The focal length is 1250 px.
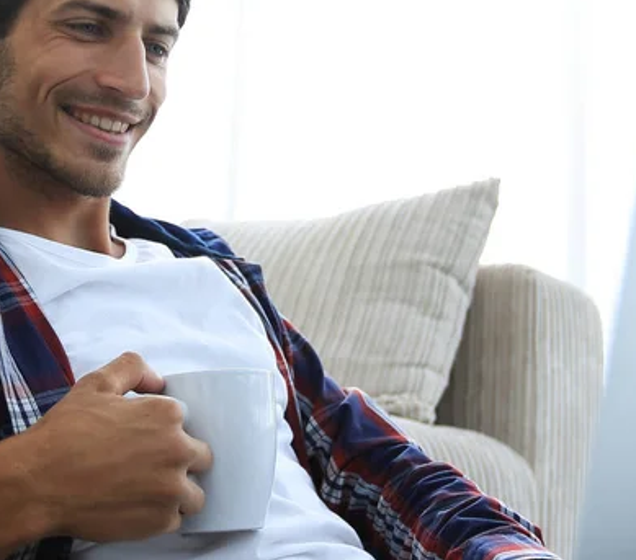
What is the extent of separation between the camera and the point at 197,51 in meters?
3.90

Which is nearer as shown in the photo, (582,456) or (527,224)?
(582,456)

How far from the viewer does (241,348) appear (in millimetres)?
1052

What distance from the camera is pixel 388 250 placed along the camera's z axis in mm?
1860

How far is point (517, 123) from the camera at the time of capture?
3013 mm

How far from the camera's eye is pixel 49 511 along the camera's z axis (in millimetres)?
738

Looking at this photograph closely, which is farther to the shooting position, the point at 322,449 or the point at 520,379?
the point at 520,379

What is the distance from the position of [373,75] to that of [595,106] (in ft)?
2.16

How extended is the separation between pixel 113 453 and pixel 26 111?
52cm

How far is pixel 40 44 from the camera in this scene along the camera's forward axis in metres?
1.17

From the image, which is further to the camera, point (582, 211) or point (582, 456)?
point (582, 211)

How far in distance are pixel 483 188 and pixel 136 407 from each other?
1206mm

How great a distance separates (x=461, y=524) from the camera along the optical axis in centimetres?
96

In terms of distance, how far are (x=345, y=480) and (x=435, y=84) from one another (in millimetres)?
2192

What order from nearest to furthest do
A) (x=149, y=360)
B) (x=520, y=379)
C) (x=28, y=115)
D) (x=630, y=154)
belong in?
(x=149, y=360)
(x=28, y=115)
(x=520, y=379)
(x=630, y=154)

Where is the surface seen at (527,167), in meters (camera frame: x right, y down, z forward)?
(0.50, -0.27, 2.96)

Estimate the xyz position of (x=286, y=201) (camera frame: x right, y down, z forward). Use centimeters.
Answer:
(-9, -22, 351)

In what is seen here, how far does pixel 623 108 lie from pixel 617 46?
0.15 m

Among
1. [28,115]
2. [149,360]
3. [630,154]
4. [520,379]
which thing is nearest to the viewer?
[149,360]

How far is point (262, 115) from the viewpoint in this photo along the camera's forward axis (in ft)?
11.9

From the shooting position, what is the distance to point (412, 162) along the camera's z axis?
3175mm

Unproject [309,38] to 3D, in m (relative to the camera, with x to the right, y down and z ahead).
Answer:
(-0.02, -0.68, 3.52)

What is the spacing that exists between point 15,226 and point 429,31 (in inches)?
87.4
